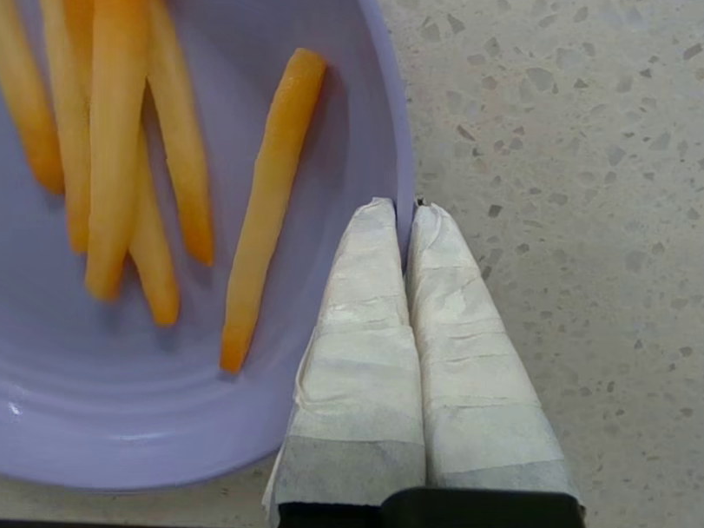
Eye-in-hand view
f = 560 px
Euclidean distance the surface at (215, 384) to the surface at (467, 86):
4.5 inches
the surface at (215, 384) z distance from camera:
6.9 inches
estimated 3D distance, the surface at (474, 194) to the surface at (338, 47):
1.9 inches
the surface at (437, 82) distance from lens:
5.0 inches
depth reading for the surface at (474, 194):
5.4 inches
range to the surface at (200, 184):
5.7 inches
